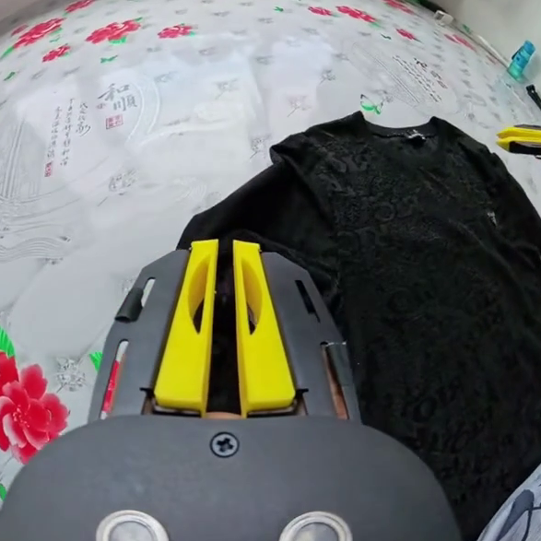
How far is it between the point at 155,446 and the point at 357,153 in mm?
364

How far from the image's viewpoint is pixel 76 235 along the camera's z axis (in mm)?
232

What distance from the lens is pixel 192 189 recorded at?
0.881ft

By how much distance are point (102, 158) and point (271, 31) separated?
1.513ft

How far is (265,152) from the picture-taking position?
0.979 feet

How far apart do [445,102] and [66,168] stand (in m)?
0.730

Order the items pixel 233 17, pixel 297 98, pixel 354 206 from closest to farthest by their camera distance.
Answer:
pixel 354 206, pixel 297 98, pixel 233 17

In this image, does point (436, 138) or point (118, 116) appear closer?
point (118, 116)

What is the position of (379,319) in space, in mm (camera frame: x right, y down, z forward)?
(112, 51, 254)

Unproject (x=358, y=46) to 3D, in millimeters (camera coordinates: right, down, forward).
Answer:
(226, -503, 443)

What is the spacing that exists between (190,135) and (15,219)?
10.33 inches

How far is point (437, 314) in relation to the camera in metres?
0.267

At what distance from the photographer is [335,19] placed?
1.603 ft

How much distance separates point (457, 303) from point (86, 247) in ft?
1.427

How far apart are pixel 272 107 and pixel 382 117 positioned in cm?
18.5

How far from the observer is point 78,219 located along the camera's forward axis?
0.780 ft

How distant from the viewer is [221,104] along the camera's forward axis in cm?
31.6

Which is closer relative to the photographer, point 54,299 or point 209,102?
point 54,299

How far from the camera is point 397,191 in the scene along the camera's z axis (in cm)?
30.9

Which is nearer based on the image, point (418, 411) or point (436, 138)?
point (418, 411)

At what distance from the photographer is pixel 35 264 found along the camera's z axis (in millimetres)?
215

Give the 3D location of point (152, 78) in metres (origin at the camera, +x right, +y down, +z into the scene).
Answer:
(-0.187, -0.315, 0.321)

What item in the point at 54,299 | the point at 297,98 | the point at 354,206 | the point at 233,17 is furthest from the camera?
the point at 233,17
